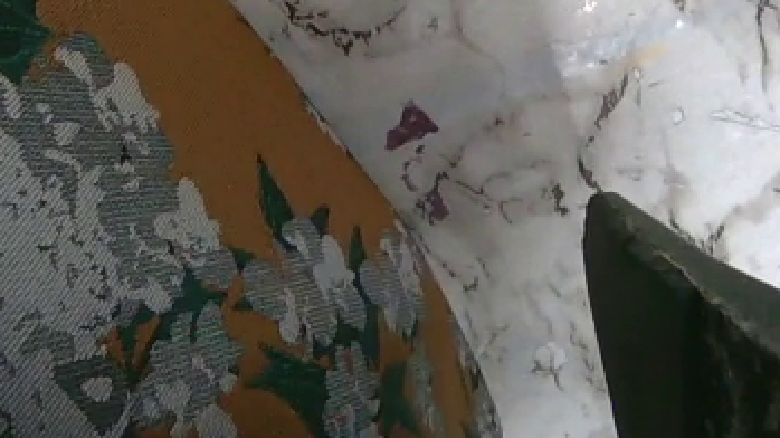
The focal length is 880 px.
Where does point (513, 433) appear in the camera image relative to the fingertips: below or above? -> below
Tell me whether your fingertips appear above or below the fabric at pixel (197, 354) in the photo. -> above
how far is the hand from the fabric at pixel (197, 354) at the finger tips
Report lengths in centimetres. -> 6.5 centimetres
